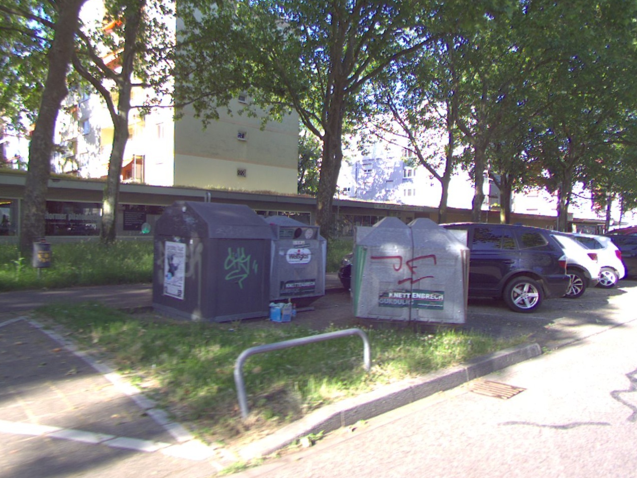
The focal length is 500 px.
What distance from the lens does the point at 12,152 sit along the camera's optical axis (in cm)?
5319

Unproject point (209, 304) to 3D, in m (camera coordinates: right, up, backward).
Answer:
(-1.56, -0.89, -6.97)

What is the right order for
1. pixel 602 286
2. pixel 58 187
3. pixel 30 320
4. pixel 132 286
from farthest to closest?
pixel 58 187 → pixel 602 286 → pixel 132 286 → pixel 30 320

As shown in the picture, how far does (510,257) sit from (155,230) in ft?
21.8

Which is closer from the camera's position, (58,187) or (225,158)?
(58,187)

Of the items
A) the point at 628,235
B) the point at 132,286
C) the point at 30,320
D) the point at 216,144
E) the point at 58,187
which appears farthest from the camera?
the point at 216,144

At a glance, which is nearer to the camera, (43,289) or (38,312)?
(38,312)

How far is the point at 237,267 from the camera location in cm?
740

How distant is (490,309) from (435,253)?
3482 millimetres

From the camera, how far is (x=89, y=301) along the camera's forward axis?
7517mm

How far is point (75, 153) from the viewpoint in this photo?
4104 centimetres

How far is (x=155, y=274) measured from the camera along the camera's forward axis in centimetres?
800

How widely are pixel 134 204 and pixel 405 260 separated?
3053cm

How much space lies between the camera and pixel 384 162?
3010 inches

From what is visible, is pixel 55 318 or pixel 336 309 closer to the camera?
pixel 55 318

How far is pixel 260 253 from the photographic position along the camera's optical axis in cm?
768

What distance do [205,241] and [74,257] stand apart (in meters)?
5.68

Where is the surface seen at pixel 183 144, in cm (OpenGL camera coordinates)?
(-925, 628, -3336)

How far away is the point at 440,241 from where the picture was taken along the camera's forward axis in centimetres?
693

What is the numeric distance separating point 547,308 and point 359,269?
5124 mm

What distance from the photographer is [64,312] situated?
21.9ft

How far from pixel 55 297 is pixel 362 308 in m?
5.19

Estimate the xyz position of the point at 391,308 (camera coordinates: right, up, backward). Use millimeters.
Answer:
(965, -900, -6912)
